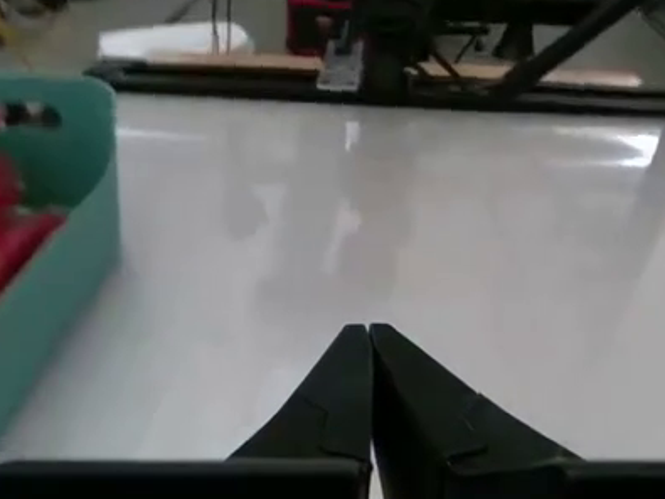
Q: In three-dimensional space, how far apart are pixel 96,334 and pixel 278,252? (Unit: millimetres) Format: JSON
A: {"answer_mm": 144}
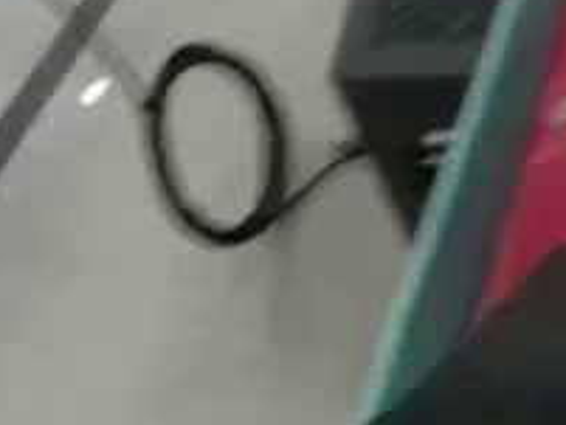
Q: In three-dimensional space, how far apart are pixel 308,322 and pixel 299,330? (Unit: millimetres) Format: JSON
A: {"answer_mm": 15}
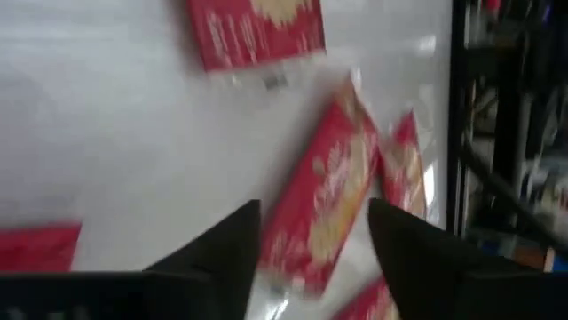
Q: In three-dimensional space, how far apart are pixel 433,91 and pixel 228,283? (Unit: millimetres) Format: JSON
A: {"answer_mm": 422}
